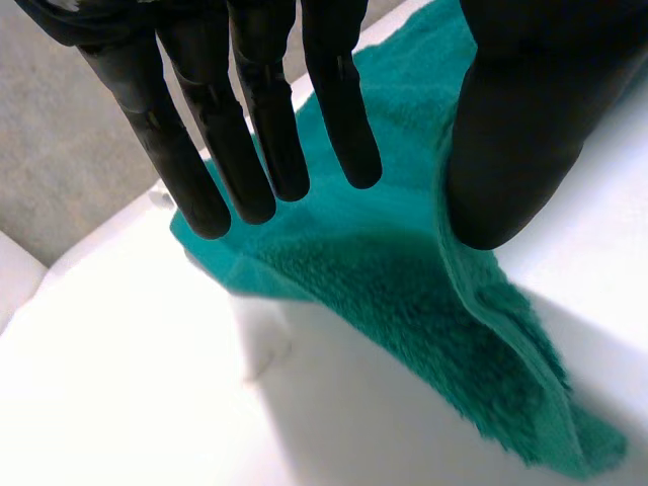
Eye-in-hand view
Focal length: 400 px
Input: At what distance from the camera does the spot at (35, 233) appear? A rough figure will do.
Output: Approximately 62 cm.
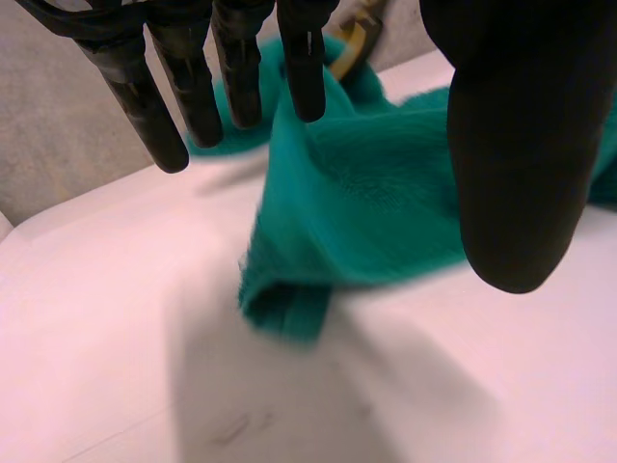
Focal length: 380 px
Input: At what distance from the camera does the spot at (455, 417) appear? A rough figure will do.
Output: Approximately 15 cm.
